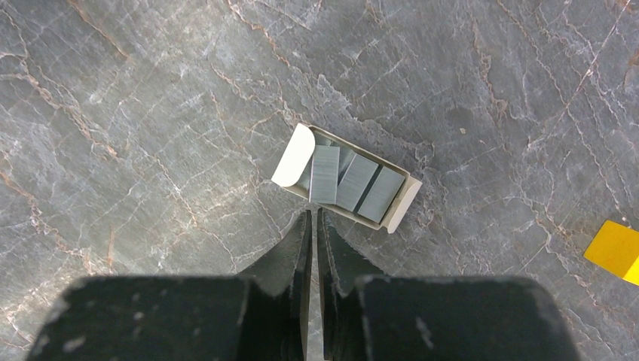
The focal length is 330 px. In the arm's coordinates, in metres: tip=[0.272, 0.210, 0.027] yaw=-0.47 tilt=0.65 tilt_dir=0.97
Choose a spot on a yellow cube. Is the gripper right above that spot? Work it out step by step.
Yellow cube: at (613, 248)
Where the gripper would land: (311, 204)
Gap right in the image ≈ 0.163 m
Gap up in the image ≈ -0.026 m
Image right, in the arm's axes = (cos(yaw), sin(yaw)) = (cos(-0.47), sin(-0.47)) = (0.892, -0.453)
Image up, in the arm's axes = (-sin(yaw), cos(yaw)) = (0.453, 0.892)
Move = gap right * image right + gap up * image up = 0.163 * (0.892, -0.453) + (-0.026) * (0.453, 0.892) = (0.134, -0.097) m
New position = tip + move = (0.272, 0.210) + (0.134, -0.097) = (0.406, 0.113) m
Distance to move = sqrt(0.134^2 + (-0.097)^2) = 0.165 m
Lined up (within 0.02 m)? 0.165 >= 0.02, so no
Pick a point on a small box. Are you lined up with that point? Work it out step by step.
Small box: at (298, 153)
Where the gripper would land: (311, 204)
Gap right in the image ≈ -0.007 m
Gap up in the image ≈ 0.029 m
Image right, in the arm's axes = (cos(yaw), sin(yaw)) = (cos(-0.47), sin(-0.47)) = (0.892, -0.453)
Image up, in the arm's axes = (-sin(yaw), cos(yaw)) = (0.453, 0.892)
Move = gap right * image right + gap up * image up = -0.007 * (0.892, -0.453) + 0.029 * (0.453, 0.892) = (0.007, 0.029) m
New position = tip + move = (0.272, 0.210) + (0.007, 0.029) = (0.279, 0.239) m
Distance to move = sqrt(0.007^2 + 0.029^2) = 0.030 m
Lined up (within 0.02 m)? 0.030 >= 0.02, so no
